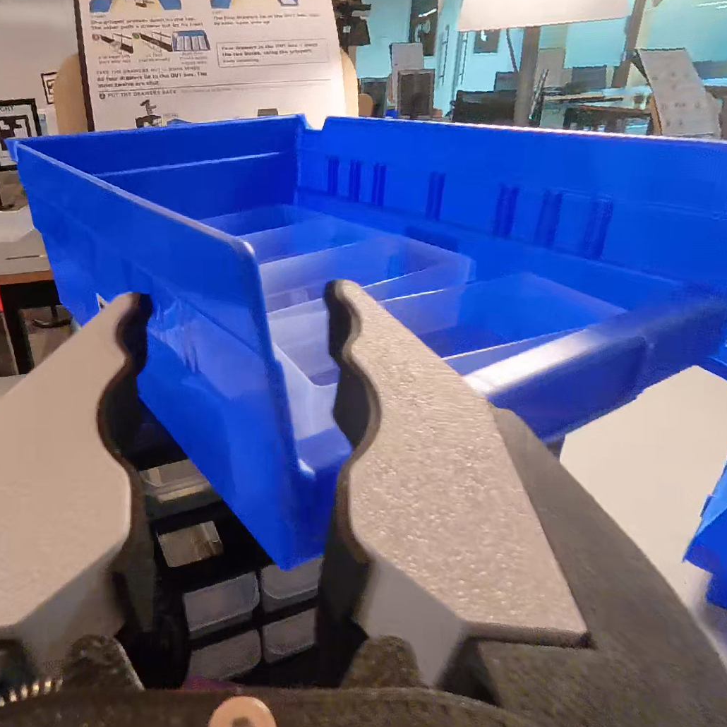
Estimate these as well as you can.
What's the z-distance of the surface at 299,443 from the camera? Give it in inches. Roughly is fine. approx. 5 inches
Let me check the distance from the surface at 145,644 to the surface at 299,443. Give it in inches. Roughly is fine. approx. 8 inches
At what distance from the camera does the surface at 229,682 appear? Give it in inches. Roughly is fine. approx. 13 inches
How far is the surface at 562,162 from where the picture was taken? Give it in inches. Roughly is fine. approx. 11 inches
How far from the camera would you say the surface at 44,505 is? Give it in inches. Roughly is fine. approx. 3 inches
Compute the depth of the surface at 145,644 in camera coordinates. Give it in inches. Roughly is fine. approx. 11 inches
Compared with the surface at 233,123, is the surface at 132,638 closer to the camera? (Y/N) Y
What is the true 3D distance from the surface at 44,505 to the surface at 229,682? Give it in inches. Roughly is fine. approx. 12 inches
